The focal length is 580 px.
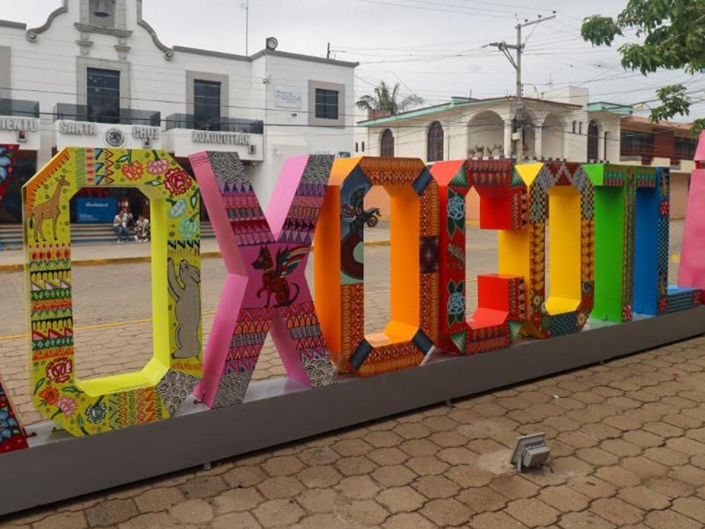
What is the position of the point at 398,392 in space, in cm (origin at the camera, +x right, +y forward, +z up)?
(30, 422, -89)

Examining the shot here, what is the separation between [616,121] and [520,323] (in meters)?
30.2

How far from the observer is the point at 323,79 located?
2413cm

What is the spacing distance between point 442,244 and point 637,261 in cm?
289

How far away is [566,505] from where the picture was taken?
127 inches

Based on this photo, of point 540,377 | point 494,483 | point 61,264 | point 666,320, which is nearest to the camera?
point 61,264

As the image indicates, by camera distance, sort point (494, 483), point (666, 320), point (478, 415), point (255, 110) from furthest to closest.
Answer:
point (255, 110) > point (666, 320) > point (478, 415) > point (494, 483)

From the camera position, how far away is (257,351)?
3461 millimetres

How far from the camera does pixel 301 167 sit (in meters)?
3.63

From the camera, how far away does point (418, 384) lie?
4.33 meters

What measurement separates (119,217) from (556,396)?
57.9 ft

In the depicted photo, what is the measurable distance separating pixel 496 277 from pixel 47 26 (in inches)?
753

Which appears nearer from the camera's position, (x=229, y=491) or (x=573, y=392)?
(x=229, y=491)

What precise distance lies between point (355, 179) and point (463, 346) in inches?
62.7

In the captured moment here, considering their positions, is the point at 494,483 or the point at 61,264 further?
the point at 494,483

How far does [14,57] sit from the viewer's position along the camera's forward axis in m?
17.5

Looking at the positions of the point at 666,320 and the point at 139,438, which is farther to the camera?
the point at 666,320

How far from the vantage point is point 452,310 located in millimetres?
4478

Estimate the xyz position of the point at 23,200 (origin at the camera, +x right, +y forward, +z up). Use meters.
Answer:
(-1.60, 2.60, 0.31)

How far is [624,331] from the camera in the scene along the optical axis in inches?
234

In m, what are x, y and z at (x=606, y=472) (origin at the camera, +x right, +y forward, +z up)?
(1.41, 3.61, -1.18)

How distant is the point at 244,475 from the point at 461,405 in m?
1.90

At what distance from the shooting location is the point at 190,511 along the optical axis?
9.44ft
